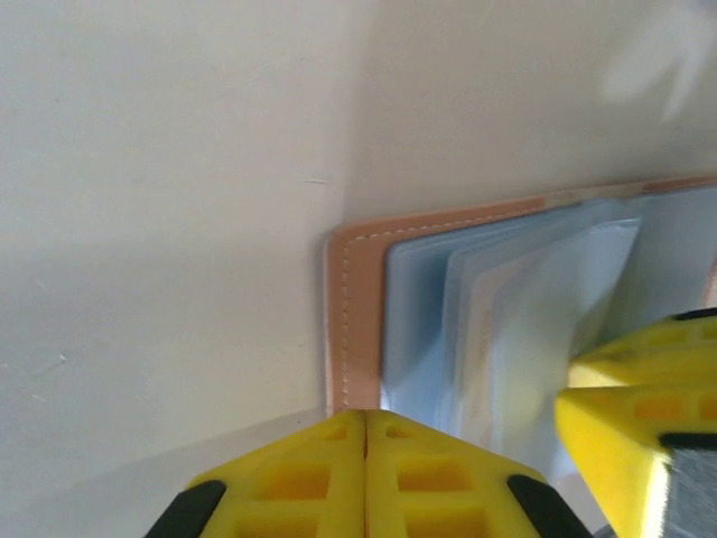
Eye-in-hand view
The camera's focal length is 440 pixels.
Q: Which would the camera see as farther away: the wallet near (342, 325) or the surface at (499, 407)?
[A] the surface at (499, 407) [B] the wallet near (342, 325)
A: [A] the surface at (499, 407)
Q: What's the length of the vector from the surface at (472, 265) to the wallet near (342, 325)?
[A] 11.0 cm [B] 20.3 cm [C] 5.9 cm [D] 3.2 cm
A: [D] 3.2 cm
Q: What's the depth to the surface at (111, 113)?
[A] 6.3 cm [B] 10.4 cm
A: [A] 6.3 cm
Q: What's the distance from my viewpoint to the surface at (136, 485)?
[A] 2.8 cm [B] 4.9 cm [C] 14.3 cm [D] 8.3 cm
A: [D] 8.3 cm
